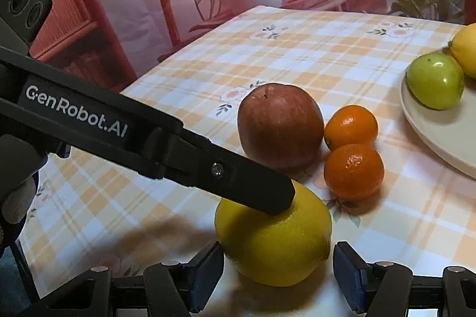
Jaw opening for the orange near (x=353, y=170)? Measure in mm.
It's about 37 mm across.
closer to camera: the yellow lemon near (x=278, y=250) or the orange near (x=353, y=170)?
The yellow lemon is nearer the lens.
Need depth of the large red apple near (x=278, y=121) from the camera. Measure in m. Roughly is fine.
About 0.21 m.
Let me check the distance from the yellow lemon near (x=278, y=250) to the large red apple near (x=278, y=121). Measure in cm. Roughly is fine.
My estimate is 10 cm.
